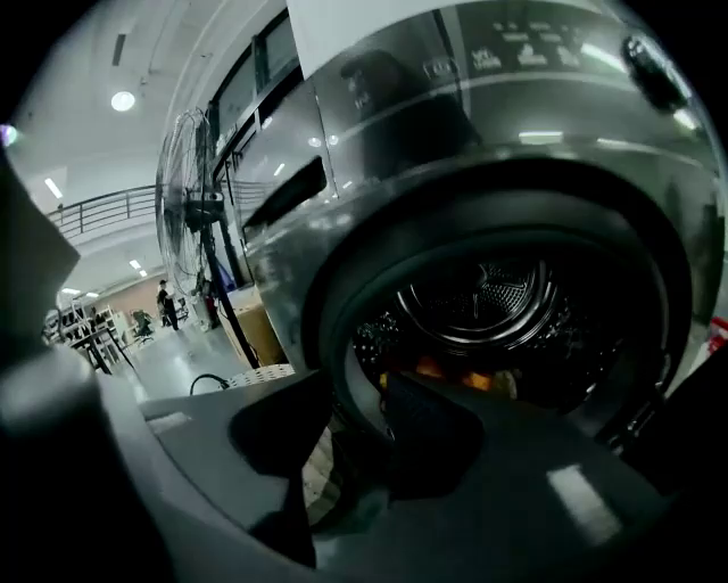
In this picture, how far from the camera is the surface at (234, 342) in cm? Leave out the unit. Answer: 107.5
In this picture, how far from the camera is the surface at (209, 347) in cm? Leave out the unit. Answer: 165.5
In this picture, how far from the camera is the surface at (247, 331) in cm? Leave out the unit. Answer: 87.6
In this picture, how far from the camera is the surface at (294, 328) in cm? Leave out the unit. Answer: 20.7
